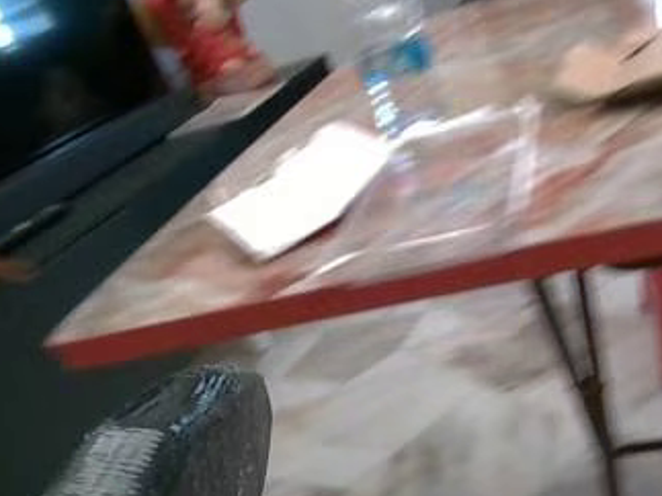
Question: What's the camera's distance to the point at x=244, y=218?
Answer: 53.6 cm

Question: Determine whether the point at x=228, y=177 is located at a distance greater than 40 cm from the camera. Reply YES or NO.
Answer: YES

Question: From the camera, how far is the point at x=76, y=492?
Answer: 6.8 cm

Question: What is the direct line distance between the point at x=308, y=177 and the point at x=474, y=54?
Answer: 37.6 cm

Question: Find the difference in distance from the camera, the point at x=474, y=54 versus the point at x=126, y=423.
Answer: 77.5 cm

Question: i need the depth for the point at x=257, y=384
Answer: 10.3 cm

Question: Report the depth value at the point at x=308, y=177.
Answer: 54.9 cm

Question: Now find how far the point at x=257, y=384 is from the point at x=76, y=492.
Answer: 3.6 cm

